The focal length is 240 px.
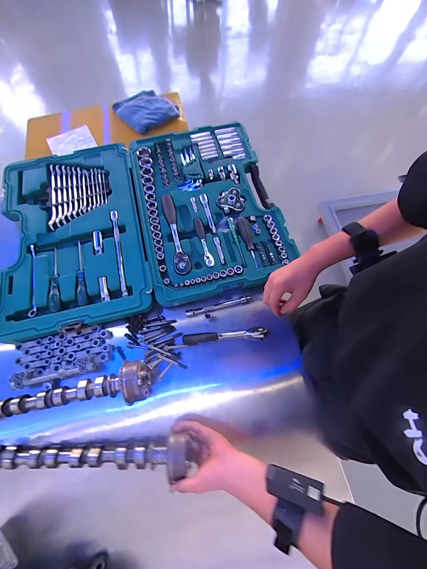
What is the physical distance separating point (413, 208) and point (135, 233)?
558 mm

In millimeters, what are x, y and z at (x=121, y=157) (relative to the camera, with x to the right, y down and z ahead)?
(-285, -390, 720)

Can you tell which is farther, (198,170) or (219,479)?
(198,170)

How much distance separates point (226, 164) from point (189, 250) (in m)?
0.29

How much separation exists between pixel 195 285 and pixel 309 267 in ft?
0.86

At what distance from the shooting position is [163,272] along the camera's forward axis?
1.976 ft

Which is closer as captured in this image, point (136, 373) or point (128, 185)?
point (136, 373)

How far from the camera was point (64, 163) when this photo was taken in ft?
2.32

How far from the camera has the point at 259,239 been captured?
644mm

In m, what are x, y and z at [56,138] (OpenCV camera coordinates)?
(-0.568, -0.529, 0.830)

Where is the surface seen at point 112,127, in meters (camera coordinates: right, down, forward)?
(-0.390, -0.602, 0.897)

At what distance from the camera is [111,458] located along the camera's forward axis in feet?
1.53

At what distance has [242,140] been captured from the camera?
74.8cm

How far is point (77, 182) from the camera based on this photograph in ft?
2.31

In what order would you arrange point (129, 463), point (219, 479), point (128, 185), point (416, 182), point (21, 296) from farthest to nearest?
point (128, 185) > point (21, 296) > point (129, 463) > point (219, 479) > point (416, 182)

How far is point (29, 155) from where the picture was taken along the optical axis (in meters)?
0.95

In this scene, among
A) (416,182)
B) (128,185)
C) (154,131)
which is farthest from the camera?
(154,131)

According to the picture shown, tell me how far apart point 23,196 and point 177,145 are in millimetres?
475

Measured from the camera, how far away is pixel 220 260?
0.62 meters

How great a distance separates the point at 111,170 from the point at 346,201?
1256 mm

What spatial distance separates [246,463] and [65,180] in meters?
0.83

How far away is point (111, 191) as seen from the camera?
0.69m

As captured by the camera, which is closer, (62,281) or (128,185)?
(62,281)
